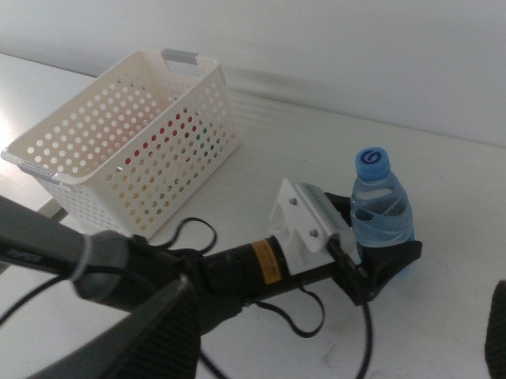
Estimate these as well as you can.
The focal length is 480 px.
How wide is the bottle at [382, 217] where the fingers would close on it?
a) 53 millimeters
b) 27 millimeters
a

Give me the width of the blue cap, please.
a) 9 millimeters
b) 16 millimeters
c) 30 millimeters
c

What is the distance between the camera and the blue cap?
a) 442 millimeters
b) 287 millimeters
a

Not the pixel distance, the real one: how far is the blue cap at [372, 161] from the bottle at [382, 217]?
a) 120 millimeters
b) 174 millimeters
c) 58 millimeters
d) 83 millimeters
c

the depth at the bottle at [382, 217]?
a) 461 millimeters
b) 121 millimeters
c) 237 millimeters
a

